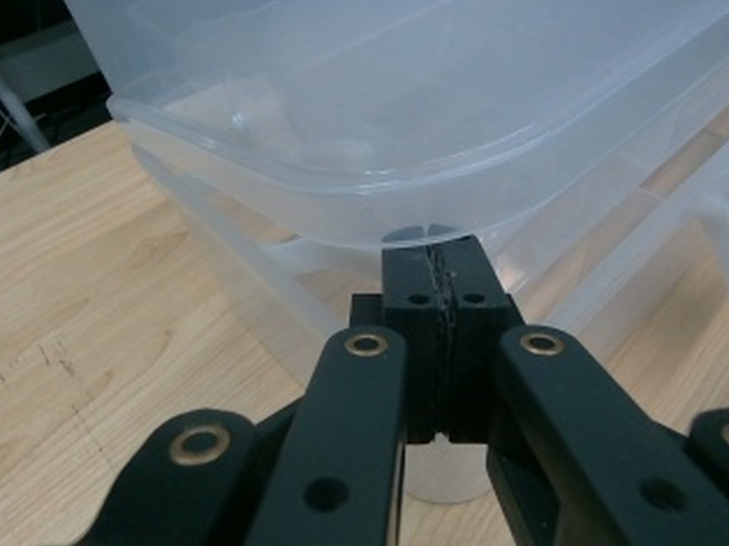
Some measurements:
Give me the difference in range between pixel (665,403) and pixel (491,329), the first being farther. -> roughly 11.9 cm
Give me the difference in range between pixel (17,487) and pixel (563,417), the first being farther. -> roughly 15.7 cm
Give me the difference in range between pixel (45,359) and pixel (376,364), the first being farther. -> roughly 18.9 cm
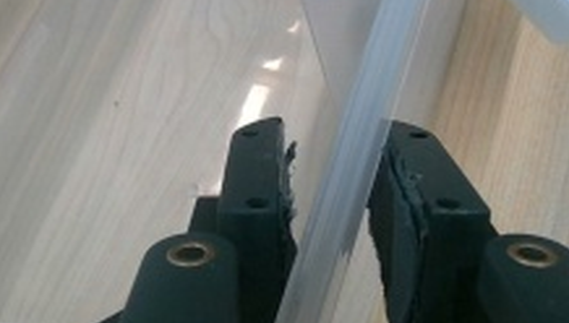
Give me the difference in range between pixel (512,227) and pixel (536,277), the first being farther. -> roughly 9.9 cm
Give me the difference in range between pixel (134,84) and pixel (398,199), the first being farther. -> roughly 13.4 cm
